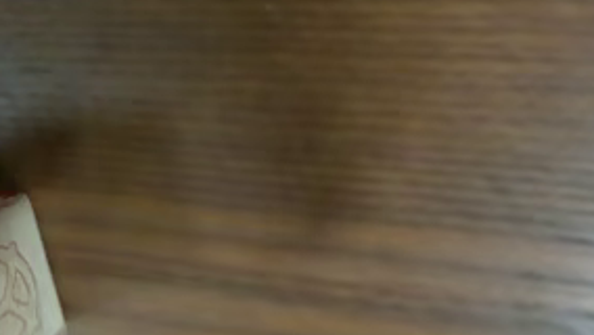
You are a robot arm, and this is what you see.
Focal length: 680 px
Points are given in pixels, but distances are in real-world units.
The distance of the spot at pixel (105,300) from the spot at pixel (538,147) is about 9cm.
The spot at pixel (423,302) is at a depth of 12cm.
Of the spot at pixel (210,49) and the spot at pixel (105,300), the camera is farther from the spot at pixel (105,300).
